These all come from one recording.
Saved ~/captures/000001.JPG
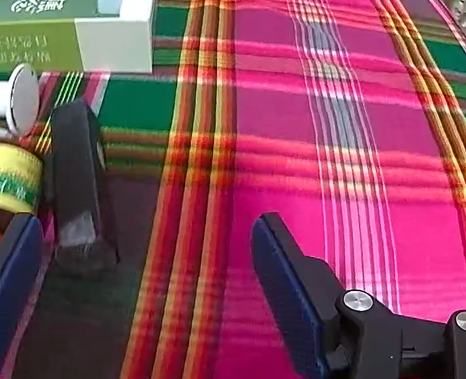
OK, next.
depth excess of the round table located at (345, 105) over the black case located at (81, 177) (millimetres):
73
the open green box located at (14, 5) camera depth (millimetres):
230
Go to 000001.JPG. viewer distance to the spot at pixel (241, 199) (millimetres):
170
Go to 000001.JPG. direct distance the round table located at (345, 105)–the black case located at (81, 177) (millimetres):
141
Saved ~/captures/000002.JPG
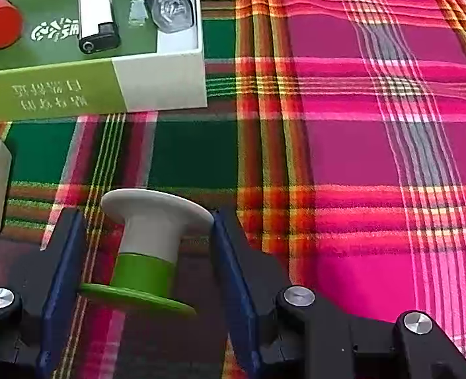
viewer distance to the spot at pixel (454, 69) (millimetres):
198
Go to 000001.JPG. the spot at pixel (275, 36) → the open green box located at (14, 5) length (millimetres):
181
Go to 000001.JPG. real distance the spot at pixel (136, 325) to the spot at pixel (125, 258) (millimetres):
27
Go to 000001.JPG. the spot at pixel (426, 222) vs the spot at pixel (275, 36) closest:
spot at pixel (426, 222)
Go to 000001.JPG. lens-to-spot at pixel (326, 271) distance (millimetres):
96
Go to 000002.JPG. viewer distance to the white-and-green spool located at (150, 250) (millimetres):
107
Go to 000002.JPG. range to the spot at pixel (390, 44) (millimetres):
207
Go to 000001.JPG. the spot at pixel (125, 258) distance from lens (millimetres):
149
